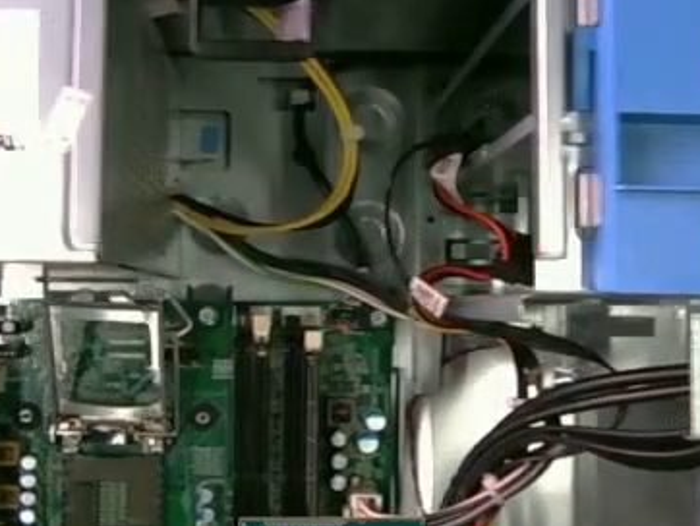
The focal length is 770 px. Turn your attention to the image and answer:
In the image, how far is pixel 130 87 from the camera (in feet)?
0.707

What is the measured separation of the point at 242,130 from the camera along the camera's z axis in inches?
13.29

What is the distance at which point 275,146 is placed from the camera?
13.33 inches

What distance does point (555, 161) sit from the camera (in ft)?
0.604

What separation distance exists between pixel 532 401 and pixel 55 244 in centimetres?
17.1

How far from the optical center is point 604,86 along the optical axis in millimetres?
184

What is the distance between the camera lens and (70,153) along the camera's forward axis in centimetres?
18.1

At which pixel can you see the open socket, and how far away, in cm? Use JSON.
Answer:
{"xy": [116, 503], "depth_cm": 31.2}

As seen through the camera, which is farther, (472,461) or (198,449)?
(198,449)

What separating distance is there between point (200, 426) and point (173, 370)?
0.026m

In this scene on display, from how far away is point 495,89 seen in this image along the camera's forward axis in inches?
10.13

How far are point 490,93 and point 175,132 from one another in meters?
0.140

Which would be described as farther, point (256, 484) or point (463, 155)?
point (256, 484)

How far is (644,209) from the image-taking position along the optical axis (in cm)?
18.0

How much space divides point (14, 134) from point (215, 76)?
0.167 m

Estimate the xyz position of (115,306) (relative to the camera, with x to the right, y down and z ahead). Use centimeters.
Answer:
(-9.9, 1.8, 31.6)

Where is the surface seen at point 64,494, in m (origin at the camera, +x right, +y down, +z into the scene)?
(-0.120, 0.097, 0.309)

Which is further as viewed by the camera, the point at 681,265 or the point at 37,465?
the point at 37,465
